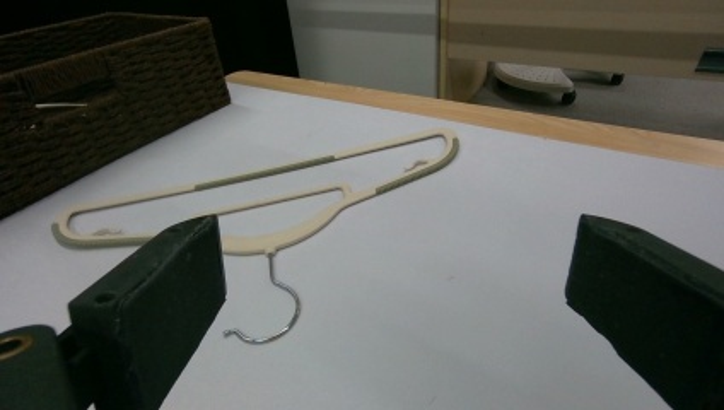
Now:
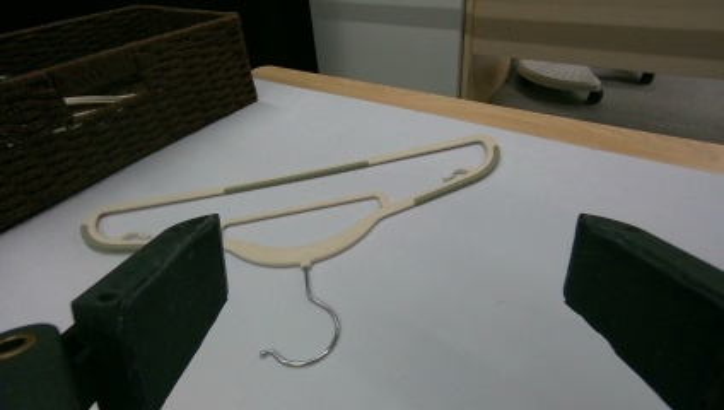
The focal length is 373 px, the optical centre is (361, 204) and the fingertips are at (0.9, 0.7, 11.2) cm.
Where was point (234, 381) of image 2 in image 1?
[198, 359]
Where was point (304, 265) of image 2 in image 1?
[269, 252]
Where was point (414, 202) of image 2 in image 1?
[375, 191]
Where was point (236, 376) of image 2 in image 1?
[200, 355]
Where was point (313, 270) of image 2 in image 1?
[277, 256]
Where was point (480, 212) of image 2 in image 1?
[438, 198]
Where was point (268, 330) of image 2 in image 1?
[232, 312]
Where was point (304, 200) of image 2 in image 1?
[272, 193]
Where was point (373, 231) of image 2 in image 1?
[336, 219]
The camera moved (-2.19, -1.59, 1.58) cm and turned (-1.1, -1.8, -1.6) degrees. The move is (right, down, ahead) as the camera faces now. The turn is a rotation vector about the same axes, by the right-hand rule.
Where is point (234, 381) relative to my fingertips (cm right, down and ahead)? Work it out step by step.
In image 1: (198, 359)
Lens distortion: small
Without the rotation = (198, 359) rotated by (1.1, 1.8, 1.6) degrees = (209, 344)
Disparity in y = 344 - 381 = -37 px
Pixels from centre = 344 - 204 = 140 px
Depth = (focal length × move down - pixels from centre × move ahead) / disparity = (373 × (-1.59) - 140 × 1.58) / (-37) = (-593.07 - 221.2) / (-37) = -814.27 / (-37) = 22.0 cm
Right of the camera ≈ -7.5 cm
Down from the camera ≈ 10.6 cm
From the fingertips = (right, down, depth) - fingertips = (-7.5, 10.6, 22.0) - (0.9, 0.7, 11.2) = (-8.4, 9.9, 10.8) cm
Between the fingers? no
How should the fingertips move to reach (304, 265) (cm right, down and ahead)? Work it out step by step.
In image 1: (269, 252)
Lens distortion: small
Without the rotation = (269, 252) rotated by (1.1, 1.8, 1.6) degrees = (280, 242)
Disparity in x = 280 - 304 = -24 px
Pixels from centre = 280 - 361 = -81 px
Depth = (focal length × move right - pixels from centre × move ahead) / disparity = (373 × (-2.19) - (-81) × 1.58) / (-24) = (-816.87 - (-127.98)) / (-24) = -688.89 / (-24) = 28.7 cm
Right of the camera = (x - centre x) × depth / focal length = (304 - 361) × 28.7 / 373 = -4.4 cm
Down from the camera = (y - centre y) × depth / focal length = (265 - 204) × 28.7 / 373 = 4.7 cm
From the fingertips = (right, down, depth) - fingertips = (-4.4, 4.7, 28.7) - (0.9, 0.7, 11.2) = (-5.3, 4.0, 17.5) cm
Between the fingers? no
